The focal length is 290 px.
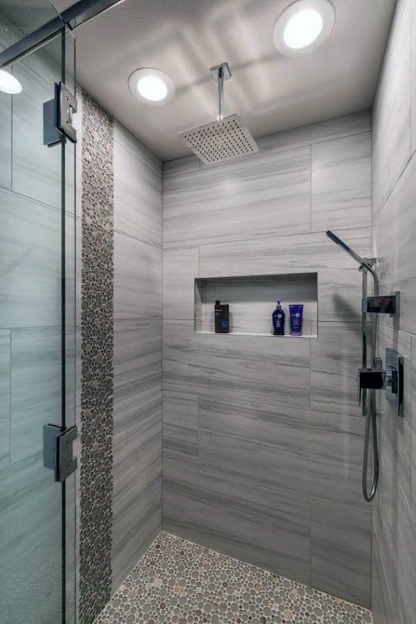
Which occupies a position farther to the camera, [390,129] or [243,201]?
[243,201]

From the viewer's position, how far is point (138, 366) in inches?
61.8

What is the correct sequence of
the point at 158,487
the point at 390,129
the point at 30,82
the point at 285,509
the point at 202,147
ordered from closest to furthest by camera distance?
the point at 30,82, the point at 390,129, the point at 202,147, the point at 285,509, the point at 158,487

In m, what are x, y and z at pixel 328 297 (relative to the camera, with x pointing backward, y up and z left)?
(-1.41, 0.07, -0.58)

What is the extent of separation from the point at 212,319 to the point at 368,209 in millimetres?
970

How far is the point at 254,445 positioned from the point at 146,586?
838 millimetres

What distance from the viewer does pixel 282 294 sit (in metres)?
1.59

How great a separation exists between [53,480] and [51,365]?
312 mm

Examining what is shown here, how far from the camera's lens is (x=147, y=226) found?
1654 mm

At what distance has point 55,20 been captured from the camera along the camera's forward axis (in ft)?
2.49

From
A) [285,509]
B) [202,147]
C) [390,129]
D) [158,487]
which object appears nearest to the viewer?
[390,129]

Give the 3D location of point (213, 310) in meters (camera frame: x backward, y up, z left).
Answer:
(-1.76, 0.01, -0.03)

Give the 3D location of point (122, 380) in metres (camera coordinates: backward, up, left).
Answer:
(-1.45, -0.34, 0.42)

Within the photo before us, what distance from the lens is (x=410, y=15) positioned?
73 centimetres

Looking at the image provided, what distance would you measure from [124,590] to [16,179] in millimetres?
1819

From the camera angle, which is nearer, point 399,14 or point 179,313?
point 399,14

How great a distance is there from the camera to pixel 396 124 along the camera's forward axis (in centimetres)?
87

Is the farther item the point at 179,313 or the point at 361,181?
the point at 179,313

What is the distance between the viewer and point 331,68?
112 centimetres

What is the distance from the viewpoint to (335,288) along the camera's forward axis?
140 cm

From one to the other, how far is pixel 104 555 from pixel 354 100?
2322 millimetres

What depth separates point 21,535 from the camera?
85 cm

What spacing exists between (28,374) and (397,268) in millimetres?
1136
